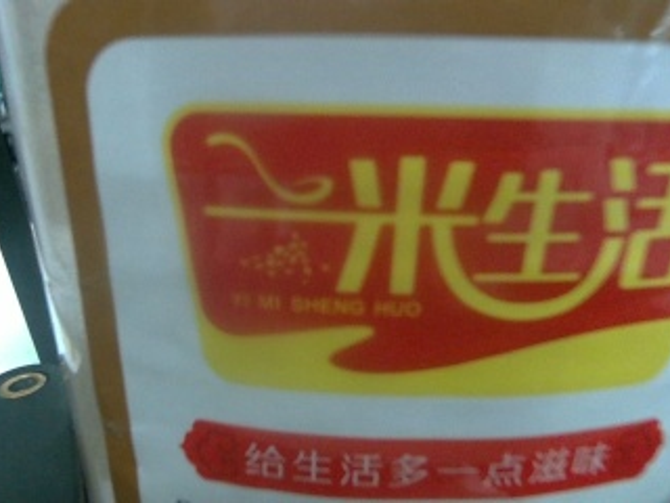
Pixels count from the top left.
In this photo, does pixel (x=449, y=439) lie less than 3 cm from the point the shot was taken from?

nope

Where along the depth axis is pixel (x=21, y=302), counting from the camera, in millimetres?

189 mm

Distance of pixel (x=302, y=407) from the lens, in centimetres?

5.0 cm

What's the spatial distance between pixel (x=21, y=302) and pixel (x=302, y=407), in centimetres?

19.2 cm

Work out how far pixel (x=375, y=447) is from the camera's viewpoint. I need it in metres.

0.051 m

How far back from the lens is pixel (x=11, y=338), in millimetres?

290 mm

